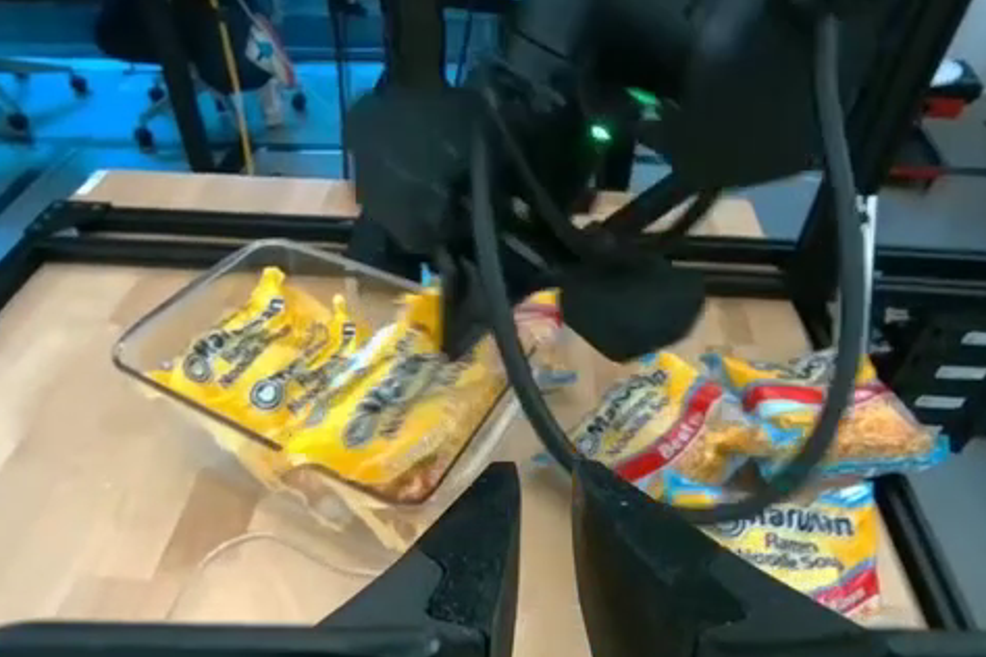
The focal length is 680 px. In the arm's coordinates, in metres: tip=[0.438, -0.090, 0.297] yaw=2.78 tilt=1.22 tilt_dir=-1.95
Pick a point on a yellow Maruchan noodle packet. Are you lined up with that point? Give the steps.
Yellow Maruchan noodle packet: at (808, 541)
Going straight down, the gripper lands: below the image
Error right in the image ≈ 0.186 m
Error up in the image ≈ 0.156 m
Image right, in the arm's axes = (cos(yaw), sin(yaw)) = (cos(2.78), sin(2.78)) = (-0.935, 0.354)
Image up, in the arm's axes = (-sin(yaw), cos(yaw)) = (-0.354, -0.935)
Move = error right × image right + error up × image up = 0.186 × (-0.935, 0.354) + 0.156 × (-0.354, -0.935) = (-0.229, -0.080) m
Goal = tip + move = (0.438, -0.090) + (-0.229, -0.080) = (0.209, -0.170) m
Distance to move = √((-0.229)² + (-0.080)²) = 0.243 m
Lined up (within 0.02 m)? 0.243 ≥ 0.02, so no
